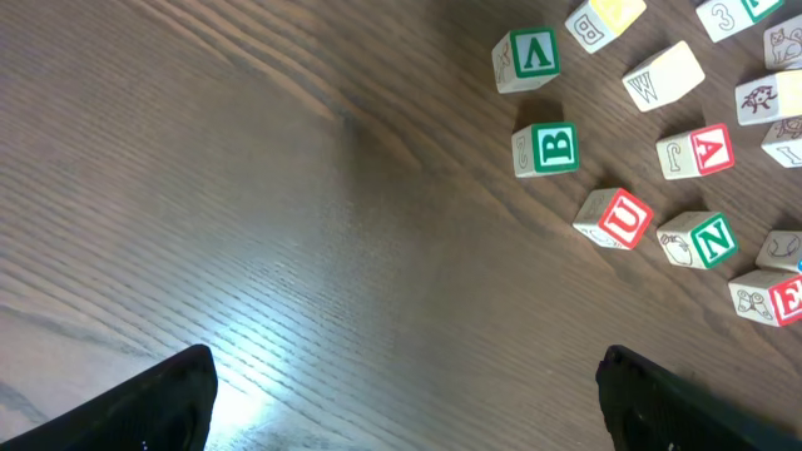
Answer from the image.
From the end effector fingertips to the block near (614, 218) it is 0.215 m.
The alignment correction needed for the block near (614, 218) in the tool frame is 0.135 m right and 0.037 m down.
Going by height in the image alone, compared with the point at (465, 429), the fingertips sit higher.
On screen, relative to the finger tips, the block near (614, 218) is higher.
